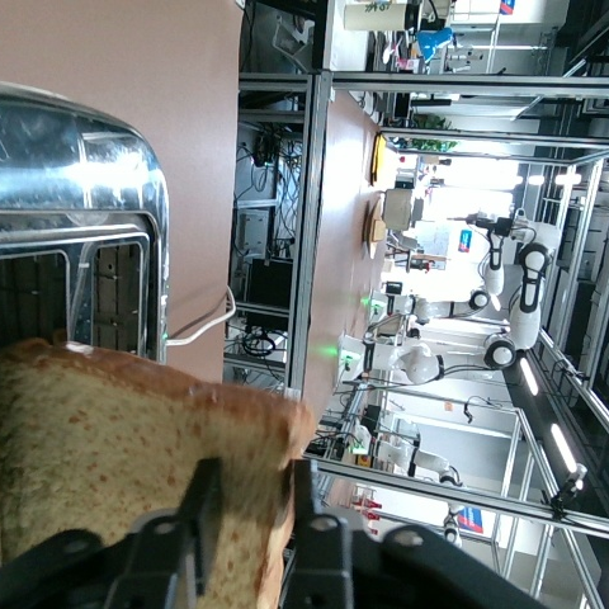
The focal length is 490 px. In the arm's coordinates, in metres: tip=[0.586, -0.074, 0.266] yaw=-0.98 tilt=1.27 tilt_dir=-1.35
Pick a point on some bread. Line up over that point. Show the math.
Bread: pixel (104, 432)
Where the gripper would land: (46, 432)
Error right in the picture ~ -0.005 m (as if seen from straight overhead; perspective puts the point's pixel right of the landing spot)
Error up in the picture ~ 0.014 m
Picture right, in the arm's axes = (cos(yaw), sin(yaw)) = (cos(-0.98), sin(-0.98)) = (0.557, -0.830)
Picture up, in the arm's axes = (-sin(yaw), cos(yaw)) = (0.830, 0.557)
Move = error right * picture right + error up * picture up = -0.005 * (0.557, -0.830) + 0.014 * (0.830, 0.557) = (0.009, 0.012) m
Goal = tip + move = (0.586, -0.074) + (0.009, 0.012) = (0.595, -0.062) m
Distance to move = sqrt(0.009**2 + 0.012**2) = 0.015 m
Lined up to begin with (within 0.02 m)? 0.015 < 0.02, so yes
